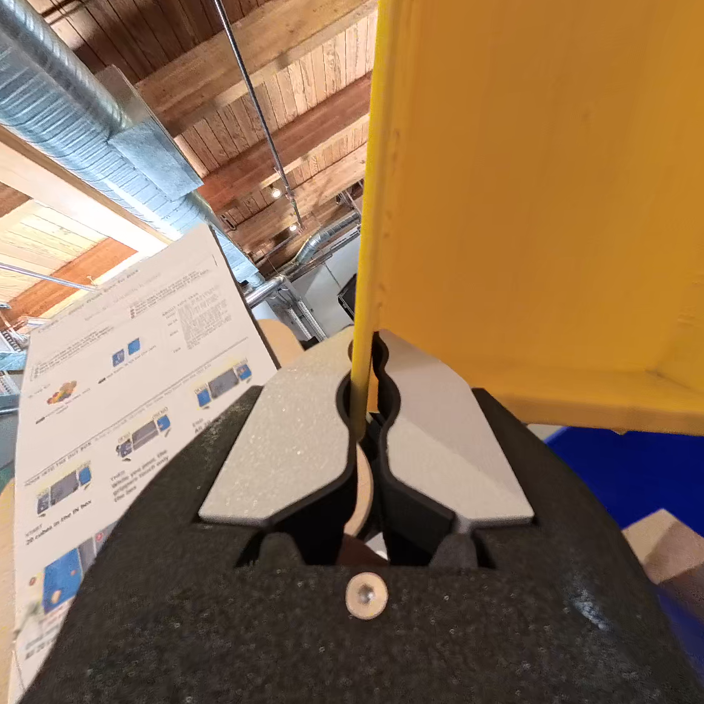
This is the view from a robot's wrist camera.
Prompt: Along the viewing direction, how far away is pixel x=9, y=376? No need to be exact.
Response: It's roughly 431 cm from the lens.

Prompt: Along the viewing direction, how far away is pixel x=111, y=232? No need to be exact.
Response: It's roughly 301 cm from the lens.

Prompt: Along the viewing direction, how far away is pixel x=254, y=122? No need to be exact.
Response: It's roughly 365 cm from the lens.

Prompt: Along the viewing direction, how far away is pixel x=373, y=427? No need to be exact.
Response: It's roughly 101 cm from the lens.

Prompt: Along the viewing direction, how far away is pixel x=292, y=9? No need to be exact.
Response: It's roughly 267 cm from the lens.

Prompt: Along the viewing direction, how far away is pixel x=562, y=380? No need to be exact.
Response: It's roughly 17 cm from the lens.

